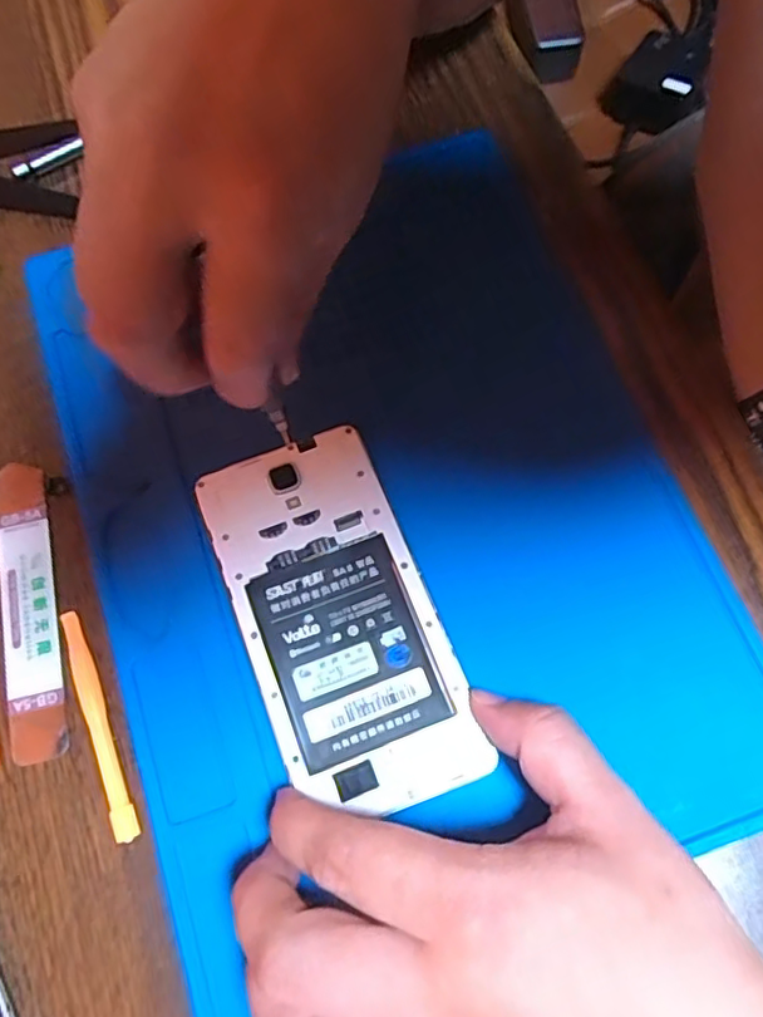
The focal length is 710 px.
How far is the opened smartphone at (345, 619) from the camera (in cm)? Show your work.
Edge pixels: (283, 428), (434, 795)
Actual span across the view ~ 14.8 cm
Span in pixels = sqrt((434 - 283)**2 + (795 - 428)**2) = 397 px
Depth = focal length * actual span / span in pixels = 710 * 14.8 / 397 = 26.5 cm
